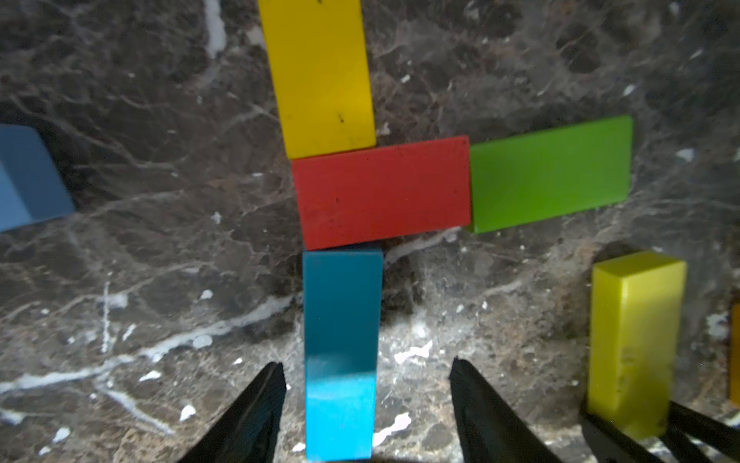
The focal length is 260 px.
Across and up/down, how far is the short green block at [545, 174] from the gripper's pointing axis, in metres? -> 0.064 metres right, then 0.062 metres up.
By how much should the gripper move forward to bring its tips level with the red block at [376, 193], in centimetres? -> Around 2.0 centimetres.
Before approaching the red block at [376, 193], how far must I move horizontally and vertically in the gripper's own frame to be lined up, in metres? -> 0.004 metres right, then 0.057 metres up.
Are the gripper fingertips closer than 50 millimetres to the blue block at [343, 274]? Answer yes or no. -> Yes.
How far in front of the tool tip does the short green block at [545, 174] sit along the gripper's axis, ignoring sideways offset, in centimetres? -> Around 2.7 centimetres.
